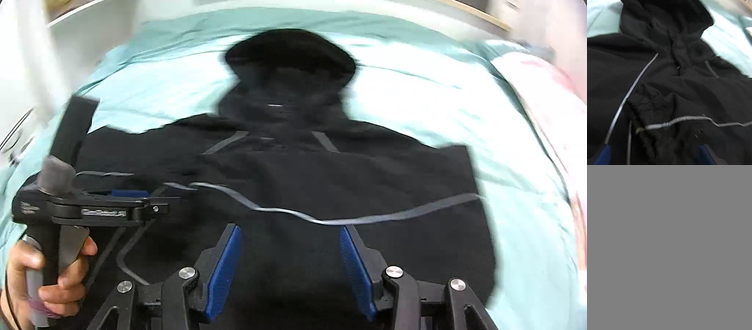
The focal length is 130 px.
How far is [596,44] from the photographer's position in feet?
0.56

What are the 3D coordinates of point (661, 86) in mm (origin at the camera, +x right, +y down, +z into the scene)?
(-11, 5, 170)

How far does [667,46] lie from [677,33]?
51mm

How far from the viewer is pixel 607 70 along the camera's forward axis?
156 millimetres

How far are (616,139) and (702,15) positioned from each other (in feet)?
1.24

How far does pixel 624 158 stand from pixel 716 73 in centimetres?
24.0

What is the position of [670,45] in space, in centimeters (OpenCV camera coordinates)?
(0.4, -7.1, 24.3)

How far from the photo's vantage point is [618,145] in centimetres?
10.8

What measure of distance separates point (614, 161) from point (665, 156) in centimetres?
4.9

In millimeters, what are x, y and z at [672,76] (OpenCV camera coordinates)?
(5, -10, 207)

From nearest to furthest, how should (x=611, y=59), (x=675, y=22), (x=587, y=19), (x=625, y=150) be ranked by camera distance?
1. (x=625, y=150)
2. (x=611, y=59)
3. (x=587, y=19)
4. (x=675, y=22)

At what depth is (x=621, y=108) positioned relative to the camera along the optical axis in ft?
0.43

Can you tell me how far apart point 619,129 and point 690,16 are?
1.155ft

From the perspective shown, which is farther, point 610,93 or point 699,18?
point 699,18

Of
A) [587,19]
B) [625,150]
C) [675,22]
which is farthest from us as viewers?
[675,22]

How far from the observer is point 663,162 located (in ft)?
0.35

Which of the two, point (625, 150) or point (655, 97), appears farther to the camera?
point (655, 97)

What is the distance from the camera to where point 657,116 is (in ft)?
0.43

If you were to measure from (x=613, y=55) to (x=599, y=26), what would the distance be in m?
0.11

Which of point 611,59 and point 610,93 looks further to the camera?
point 611,59

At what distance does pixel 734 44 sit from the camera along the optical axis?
51.9 centimetres

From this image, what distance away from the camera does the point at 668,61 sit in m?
0.22

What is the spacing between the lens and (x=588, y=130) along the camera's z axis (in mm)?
101
